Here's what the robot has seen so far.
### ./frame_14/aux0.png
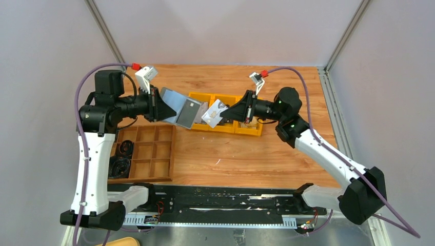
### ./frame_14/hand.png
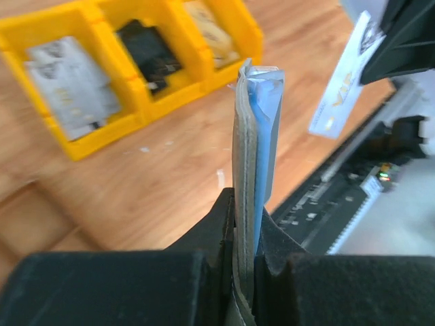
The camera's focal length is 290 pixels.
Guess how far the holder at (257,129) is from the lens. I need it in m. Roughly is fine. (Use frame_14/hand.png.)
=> 0.07 meters.
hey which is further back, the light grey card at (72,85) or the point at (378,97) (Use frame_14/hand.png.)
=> The point at (378,97).
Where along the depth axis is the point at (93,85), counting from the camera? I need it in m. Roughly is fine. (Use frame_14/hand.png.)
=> 0.45 meters.
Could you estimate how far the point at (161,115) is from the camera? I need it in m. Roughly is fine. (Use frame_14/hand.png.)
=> 0.47 meters.
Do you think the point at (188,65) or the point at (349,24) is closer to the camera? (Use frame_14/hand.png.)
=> The point at (188,65).
